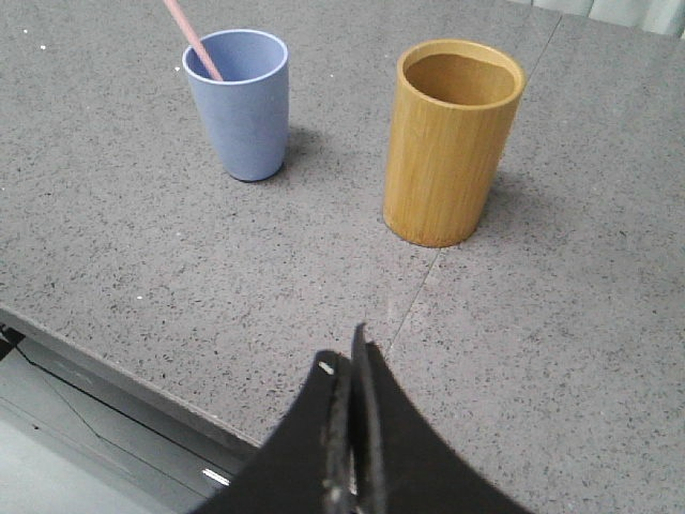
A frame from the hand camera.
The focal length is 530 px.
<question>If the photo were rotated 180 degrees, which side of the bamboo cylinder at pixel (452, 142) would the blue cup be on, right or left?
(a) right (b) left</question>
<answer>(a) right</answer>
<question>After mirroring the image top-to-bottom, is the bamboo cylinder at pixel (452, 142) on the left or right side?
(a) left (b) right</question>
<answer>(b) right</answer>
